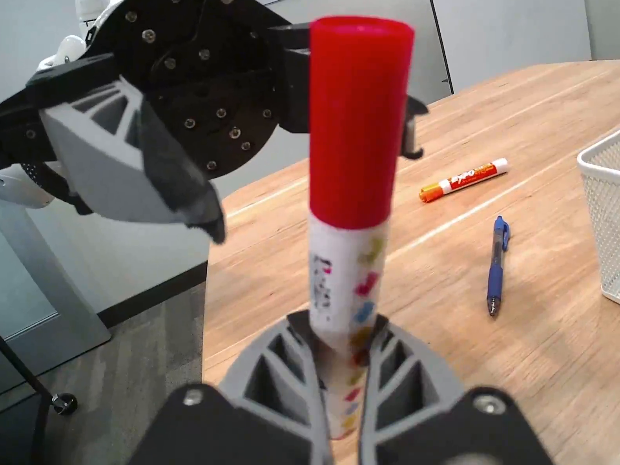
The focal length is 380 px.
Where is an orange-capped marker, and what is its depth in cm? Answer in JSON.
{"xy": [463, 178], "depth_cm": 47.3}
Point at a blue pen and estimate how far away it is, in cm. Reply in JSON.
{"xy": [496, 267], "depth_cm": 31.6}
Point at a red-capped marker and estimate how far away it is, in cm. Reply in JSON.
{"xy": [358, 142], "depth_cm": 6.9}
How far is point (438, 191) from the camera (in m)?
0.473
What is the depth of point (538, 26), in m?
2.149
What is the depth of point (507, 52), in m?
2.122
